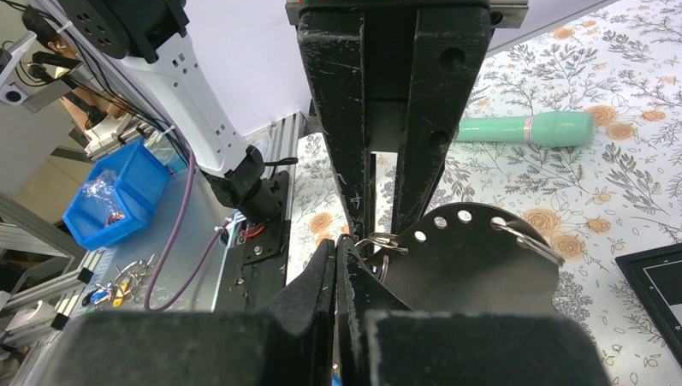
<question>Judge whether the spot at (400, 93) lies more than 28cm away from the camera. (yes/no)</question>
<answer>No.</answer>
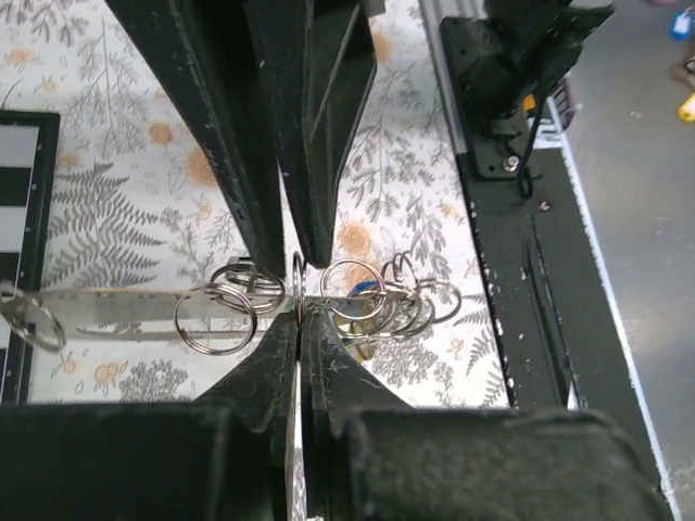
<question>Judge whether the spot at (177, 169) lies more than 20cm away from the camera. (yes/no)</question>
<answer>Yes.</answer>
